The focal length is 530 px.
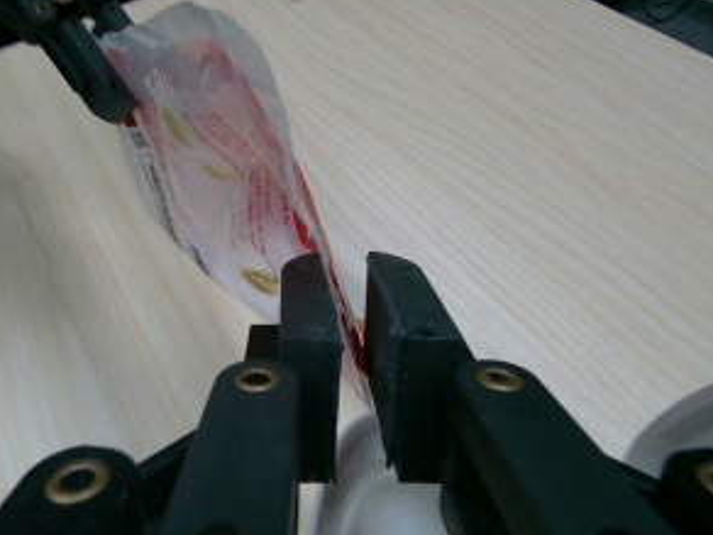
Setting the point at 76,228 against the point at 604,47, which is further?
the point at 604,47

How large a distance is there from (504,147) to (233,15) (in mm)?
299

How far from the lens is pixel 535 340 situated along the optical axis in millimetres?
308

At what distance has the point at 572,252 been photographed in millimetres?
343

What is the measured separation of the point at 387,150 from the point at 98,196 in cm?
21.3

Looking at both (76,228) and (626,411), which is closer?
(626,411)

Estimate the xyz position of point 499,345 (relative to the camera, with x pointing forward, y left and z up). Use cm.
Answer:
(30.5, -7.8, -4.3)

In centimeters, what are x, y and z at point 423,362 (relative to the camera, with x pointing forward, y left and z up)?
(7.8, -0.9, -1.4)

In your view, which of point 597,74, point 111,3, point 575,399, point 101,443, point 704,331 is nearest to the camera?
point 111,3

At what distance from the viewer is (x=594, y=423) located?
0.924 ft

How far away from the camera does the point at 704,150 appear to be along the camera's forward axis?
397 millimetres

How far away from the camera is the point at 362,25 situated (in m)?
0.494

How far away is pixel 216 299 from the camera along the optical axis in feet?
1.048

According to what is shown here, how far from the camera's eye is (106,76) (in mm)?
197

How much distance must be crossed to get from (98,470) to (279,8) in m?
0.538

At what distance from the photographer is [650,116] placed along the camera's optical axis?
1.371 feet

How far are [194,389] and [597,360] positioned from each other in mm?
220

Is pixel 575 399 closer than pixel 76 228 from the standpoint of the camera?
Yes

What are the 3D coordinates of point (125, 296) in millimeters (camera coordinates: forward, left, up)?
(318, 144, -18)

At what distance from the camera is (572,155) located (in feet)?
1.292

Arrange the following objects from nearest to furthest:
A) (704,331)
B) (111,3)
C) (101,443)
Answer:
(111,3)
(101,443)
(704,331)

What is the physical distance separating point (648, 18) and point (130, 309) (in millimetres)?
1692

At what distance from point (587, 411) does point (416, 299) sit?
233mm
